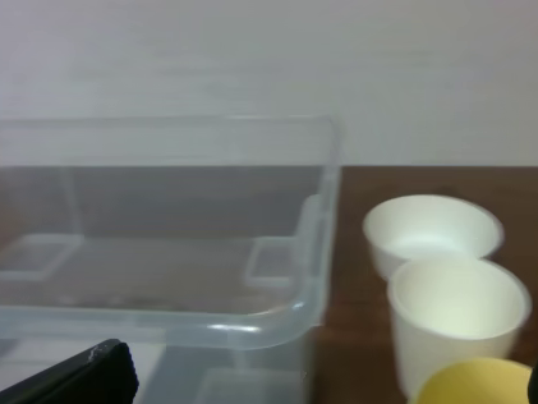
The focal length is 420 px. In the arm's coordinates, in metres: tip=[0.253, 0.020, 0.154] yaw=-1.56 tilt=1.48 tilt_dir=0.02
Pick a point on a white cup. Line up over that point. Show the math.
White cup: pixel (459, 298)
Spot straight below the gripper: below the image
Gap right in the image ≈ 0.079 m
Gap up in the image ≈ 0.152 m
Image right, in the arm's axes = (cos(yaw), sin(yaw)) = (cos(-1.56), sin(-1.56)) = (0.011, -1.000)
Image up, in the arm's axes = (-sin(yaw), cos(yaw)) = (1.000, 0.011)
Move = gap right × image right + gap up × image up = 0.079 × (0.011, -1.000) + 0.152 × (1.000, 0.011) = (0.153, -0.077) m
Target = tip + move = (0.253, 0.020) + (0.153, -0.077) = (0.406, -0.057) m
Distance to move = √(0.153² + (-0.077)²) = 0.171 m
Lined up before moving (within 0.02 m)? 0.171 ≥ 0.02, so no
